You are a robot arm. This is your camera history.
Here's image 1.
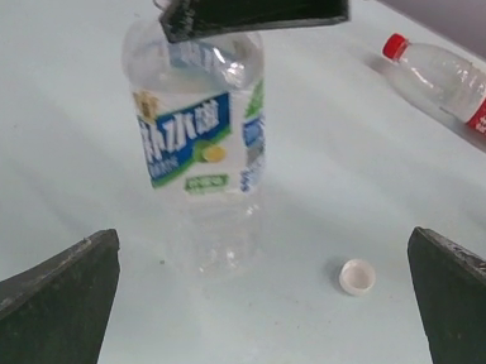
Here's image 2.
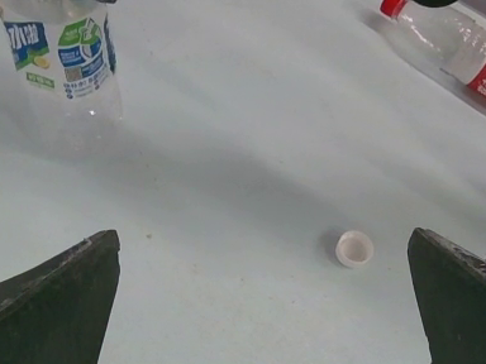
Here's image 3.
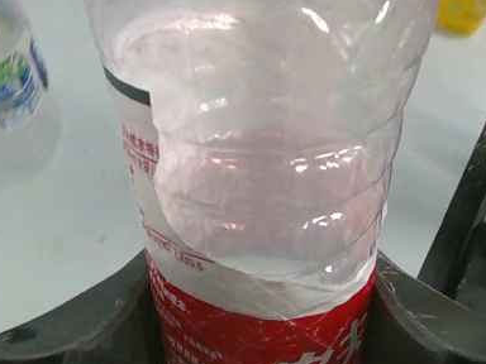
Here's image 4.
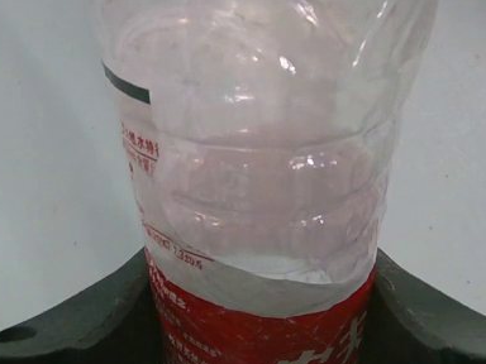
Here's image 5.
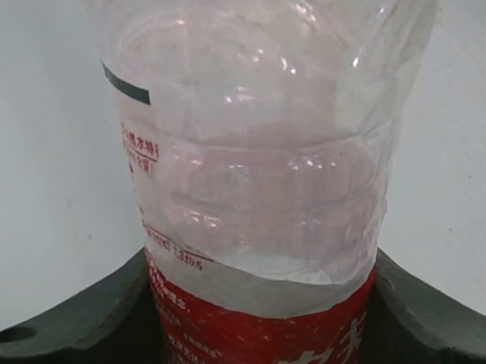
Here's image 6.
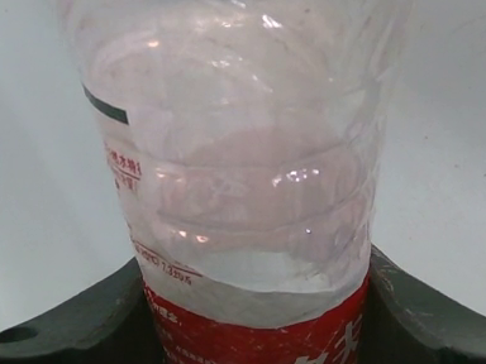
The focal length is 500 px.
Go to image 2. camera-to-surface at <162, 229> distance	428 mm
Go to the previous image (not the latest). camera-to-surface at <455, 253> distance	268 mm
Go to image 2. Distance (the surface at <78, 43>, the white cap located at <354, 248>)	278 mm
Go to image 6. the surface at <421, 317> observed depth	82 mm
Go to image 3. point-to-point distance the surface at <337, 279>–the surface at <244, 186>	24 mm
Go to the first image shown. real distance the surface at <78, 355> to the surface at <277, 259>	351 mm
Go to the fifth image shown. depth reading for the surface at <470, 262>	266 mm
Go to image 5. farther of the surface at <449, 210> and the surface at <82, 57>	the surface at <82, 57>
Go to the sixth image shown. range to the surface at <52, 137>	445 mm
